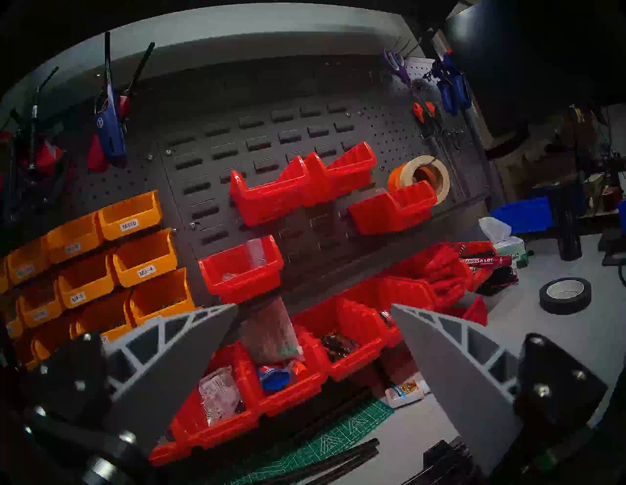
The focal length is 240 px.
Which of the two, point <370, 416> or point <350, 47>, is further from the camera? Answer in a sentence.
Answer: Out of point <370, 416> and point <350, 47>, the one further from the camera is point <350, 47>.
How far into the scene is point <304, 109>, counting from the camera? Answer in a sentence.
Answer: Point <304, 109> is at a depth of 531 millimeters.
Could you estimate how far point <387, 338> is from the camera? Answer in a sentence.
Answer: Measured from the camera, point <387, 338> is 346 millimeters away.
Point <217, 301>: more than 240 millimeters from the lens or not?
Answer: yes
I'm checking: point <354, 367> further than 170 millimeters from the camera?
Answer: yes
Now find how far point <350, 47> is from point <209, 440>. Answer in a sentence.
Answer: The direct distance between point <209, 440> and point <350, 47> works out to 1058 millimeters.
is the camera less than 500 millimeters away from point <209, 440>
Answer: yes
